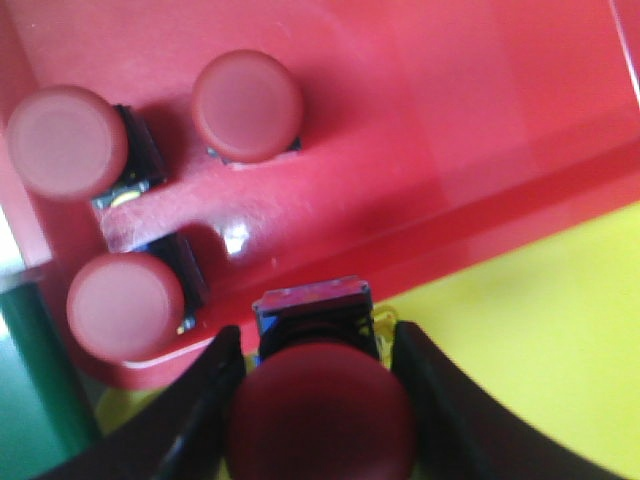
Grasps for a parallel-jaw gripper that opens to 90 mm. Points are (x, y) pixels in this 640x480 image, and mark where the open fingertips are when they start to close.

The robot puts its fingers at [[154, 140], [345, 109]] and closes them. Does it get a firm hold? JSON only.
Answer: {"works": true}

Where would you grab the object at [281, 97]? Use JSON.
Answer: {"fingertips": [[176, 140], [323, 101]]}

